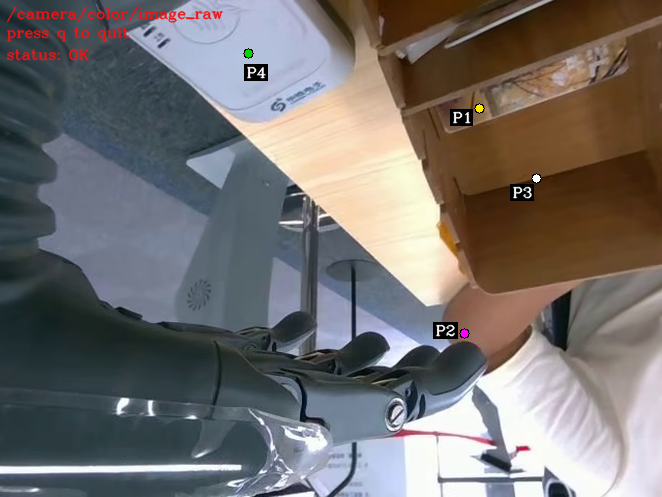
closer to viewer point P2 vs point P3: point P3
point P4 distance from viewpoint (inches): 9.4
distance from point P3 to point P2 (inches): 15.9
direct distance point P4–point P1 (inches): 4.9
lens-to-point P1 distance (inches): 8.9
